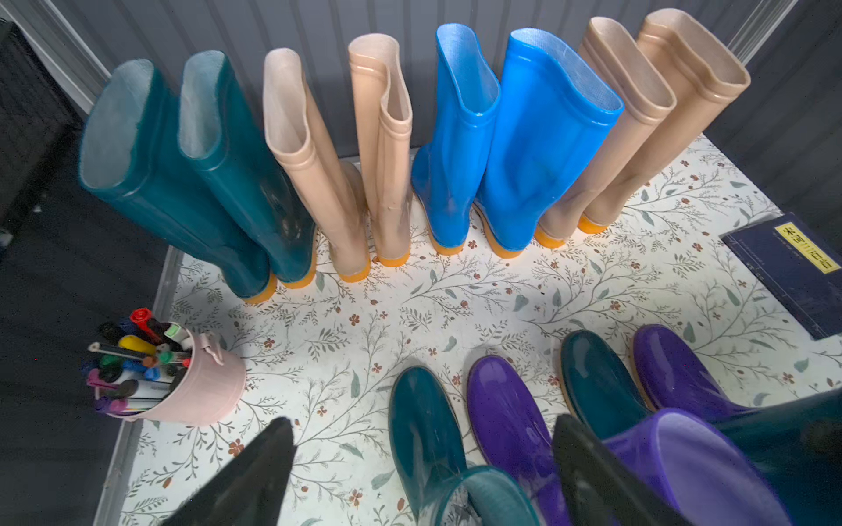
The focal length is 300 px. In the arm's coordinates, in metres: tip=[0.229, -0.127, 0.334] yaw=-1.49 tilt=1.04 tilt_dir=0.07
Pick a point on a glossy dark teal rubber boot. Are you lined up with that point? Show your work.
Glossy dark teal rubber boot: pixel (419, 446)
Spot straight below the gripper: (417, 452)
Offset right in the picture ≈ 0.002 m
Offset up in the picture ≈ 0.006 m
Picture right, in the arm's axes = (cos(yaw), sin(yaw)) = (cos(-1.49), sin(-1.49)) = (0.081, -0.997)
Picture up, in the arm's axes = (-sin(yaw), cos(yaw)) = (0.997, 0.081)
Move = offset right * picture right + offset up * picture up = 0.002 * (0.081, -0.997) + 0.006 * (0.997, 0.081) = (0.006, -0.002) m
Goal = tip + move = (0.229, -0.127) + (0.006, -0.002) = (0.235, -0.129) m
Distance to move = sqrt(0.006^2 + (-0.002)^2) = 0.006 m
Lined up (within 0.02 m)? 0.006 < 0.02, so yes
